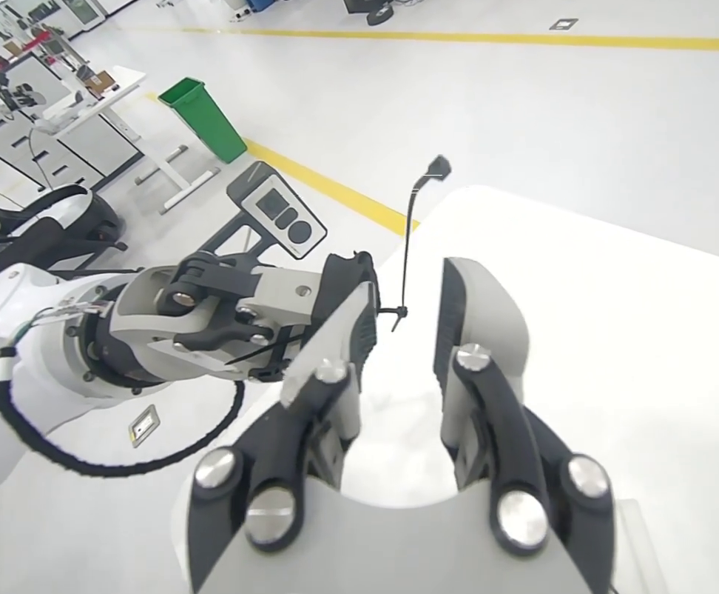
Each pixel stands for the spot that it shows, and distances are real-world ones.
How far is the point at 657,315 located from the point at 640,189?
112.5 centimetres

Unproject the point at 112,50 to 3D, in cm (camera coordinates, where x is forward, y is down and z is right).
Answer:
(487.9, -341.5, -335.0)

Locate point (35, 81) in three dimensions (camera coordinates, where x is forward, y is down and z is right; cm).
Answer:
(230.0, -137.4, -201.3)

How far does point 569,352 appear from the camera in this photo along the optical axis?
0.325m

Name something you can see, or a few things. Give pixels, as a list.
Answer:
- tie (407, 251)

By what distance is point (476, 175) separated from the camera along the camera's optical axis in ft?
4.695

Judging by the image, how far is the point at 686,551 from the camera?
0.737ft

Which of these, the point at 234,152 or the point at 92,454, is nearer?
the point at 92,454

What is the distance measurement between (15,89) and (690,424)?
3356 mm

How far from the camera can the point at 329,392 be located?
0.083 meters

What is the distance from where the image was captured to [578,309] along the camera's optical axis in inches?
13.52

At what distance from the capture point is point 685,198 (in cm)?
97.9

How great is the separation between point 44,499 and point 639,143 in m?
2.770

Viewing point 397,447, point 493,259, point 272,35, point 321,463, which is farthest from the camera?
point 272,35

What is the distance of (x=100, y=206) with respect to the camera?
2389 millimetres

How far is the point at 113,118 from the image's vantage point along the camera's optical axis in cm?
212.9

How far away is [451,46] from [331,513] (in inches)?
109.86

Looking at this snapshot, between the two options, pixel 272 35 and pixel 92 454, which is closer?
pixel 92 454
